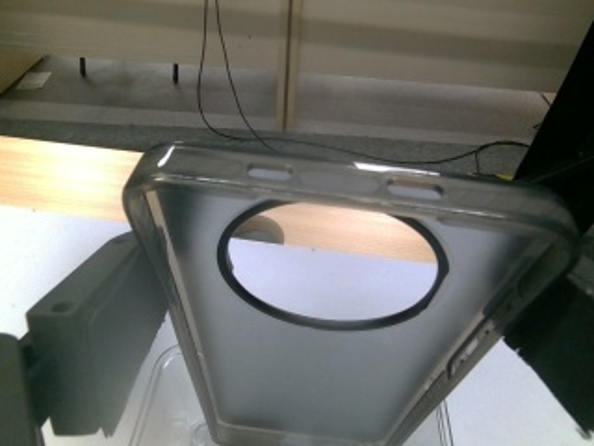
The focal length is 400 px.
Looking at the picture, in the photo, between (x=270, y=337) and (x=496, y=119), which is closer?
(x=270, y=337)

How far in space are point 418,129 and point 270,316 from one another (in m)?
1.680

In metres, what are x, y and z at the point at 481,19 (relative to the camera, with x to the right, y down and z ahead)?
(0.543, -0.598, 1.187)

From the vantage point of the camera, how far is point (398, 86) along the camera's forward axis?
1.847 m

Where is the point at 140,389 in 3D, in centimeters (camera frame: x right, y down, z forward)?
(-8.0, 8.5, 20.3)

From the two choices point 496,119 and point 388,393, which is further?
point 496,119

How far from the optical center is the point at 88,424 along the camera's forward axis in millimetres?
69

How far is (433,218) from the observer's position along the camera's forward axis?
0.203 ft

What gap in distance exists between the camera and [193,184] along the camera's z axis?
0.061 m

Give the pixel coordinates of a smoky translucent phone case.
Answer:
(342, 307)

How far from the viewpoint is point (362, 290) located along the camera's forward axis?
253 millimetres

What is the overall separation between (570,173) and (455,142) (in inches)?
23.31

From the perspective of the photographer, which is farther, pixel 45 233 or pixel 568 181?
pixel 568 181

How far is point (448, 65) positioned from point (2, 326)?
1.384m

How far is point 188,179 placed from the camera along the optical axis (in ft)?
0.200

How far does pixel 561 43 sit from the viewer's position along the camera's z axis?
122.4 cm

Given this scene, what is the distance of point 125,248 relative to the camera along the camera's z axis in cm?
8.4

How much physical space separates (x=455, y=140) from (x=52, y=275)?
1.613m
